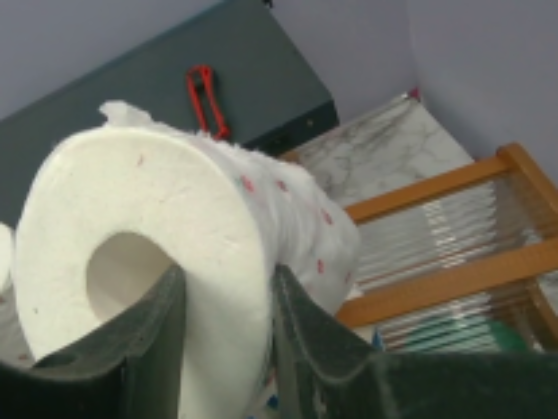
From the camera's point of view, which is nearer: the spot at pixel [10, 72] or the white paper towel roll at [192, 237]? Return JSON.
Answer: {"estimate": "white paper towel roll at [192, 237]"}
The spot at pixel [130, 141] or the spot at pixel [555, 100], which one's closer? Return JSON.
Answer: {"estimate": "spot at pixel [130, 141]"}
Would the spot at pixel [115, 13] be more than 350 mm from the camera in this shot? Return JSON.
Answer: {"estimate": true}
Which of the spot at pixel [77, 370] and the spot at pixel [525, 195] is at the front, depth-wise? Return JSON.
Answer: {"estimate": "spot at pixel [77, 370]"}
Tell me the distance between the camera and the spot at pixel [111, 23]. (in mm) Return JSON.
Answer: {"estimate_mm": 622}
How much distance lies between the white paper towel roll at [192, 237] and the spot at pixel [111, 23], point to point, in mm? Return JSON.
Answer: {"estimate_mm": 598}
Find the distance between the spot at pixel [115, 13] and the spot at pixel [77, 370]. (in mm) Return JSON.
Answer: {"estimate_mm": 658}
